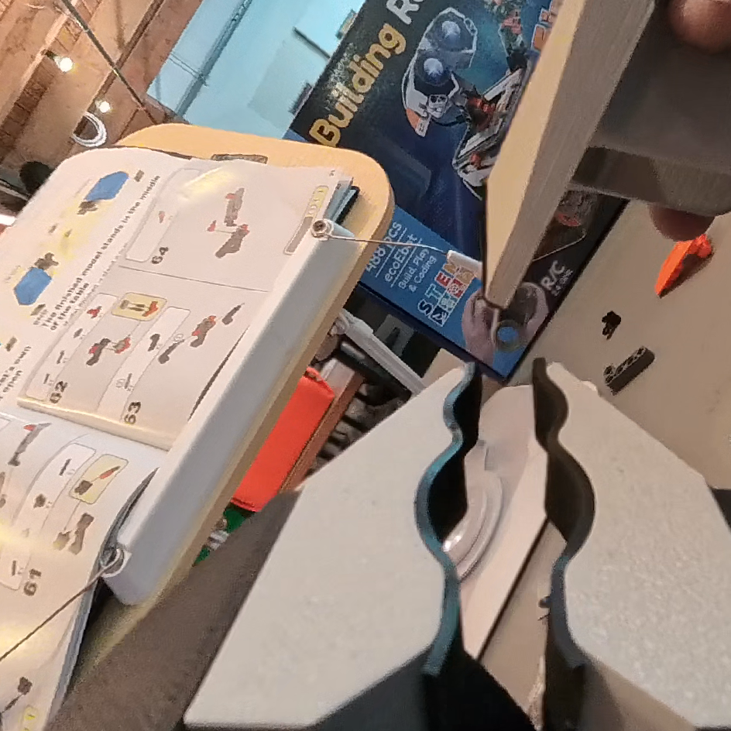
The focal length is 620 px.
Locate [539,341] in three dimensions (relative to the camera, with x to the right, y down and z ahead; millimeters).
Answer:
(139, -18, 471)

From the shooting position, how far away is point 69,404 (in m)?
0.365

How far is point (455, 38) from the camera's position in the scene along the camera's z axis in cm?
44.5

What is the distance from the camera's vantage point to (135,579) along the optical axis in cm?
29.5

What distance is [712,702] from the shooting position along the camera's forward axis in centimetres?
5.5

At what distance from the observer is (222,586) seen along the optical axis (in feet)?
0.269

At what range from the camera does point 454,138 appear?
17.90 inches

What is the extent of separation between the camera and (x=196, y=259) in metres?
0.395

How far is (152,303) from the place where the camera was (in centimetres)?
38.7

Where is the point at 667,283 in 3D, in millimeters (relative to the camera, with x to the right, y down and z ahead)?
(175, -47, 336)

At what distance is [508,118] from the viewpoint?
1.487 feet
